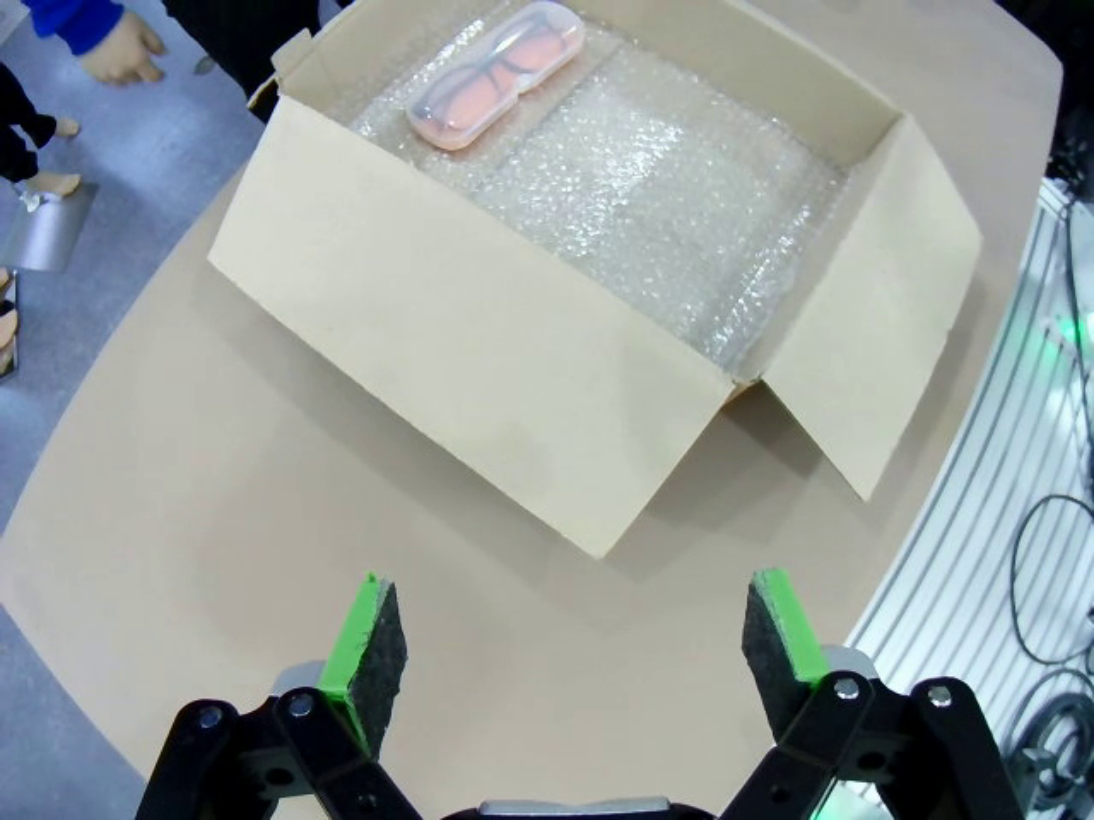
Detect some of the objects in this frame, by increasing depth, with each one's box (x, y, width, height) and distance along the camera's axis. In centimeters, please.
- cardboard box: [210, 0, 769, 557], 33.7 cm
- eyeglasses: [407, 0, 178, 150], 42.9 cm
- bubble wrap: [330, 0, 518, 376], 42.9 cm

